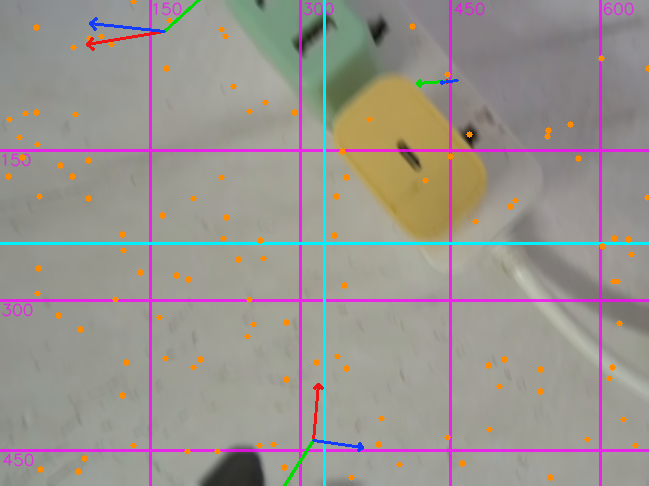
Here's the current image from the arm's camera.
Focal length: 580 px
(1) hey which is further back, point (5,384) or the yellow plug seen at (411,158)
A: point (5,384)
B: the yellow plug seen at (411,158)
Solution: A
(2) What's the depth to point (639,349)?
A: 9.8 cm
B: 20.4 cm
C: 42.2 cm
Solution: B
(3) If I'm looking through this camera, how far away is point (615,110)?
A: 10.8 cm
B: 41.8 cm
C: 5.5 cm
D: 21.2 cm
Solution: D
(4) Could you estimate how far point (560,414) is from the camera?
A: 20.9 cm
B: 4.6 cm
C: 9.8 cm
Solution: A
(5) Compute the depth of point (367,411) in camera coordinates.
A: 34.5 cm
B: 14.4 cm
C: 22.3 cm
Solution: C
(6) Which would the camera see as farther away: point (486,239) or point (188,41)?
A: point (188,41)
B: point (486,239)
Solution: A
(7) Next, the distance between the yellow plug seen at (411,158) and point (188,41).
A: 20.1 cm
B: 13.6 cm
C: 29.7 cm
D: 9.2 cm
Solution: B
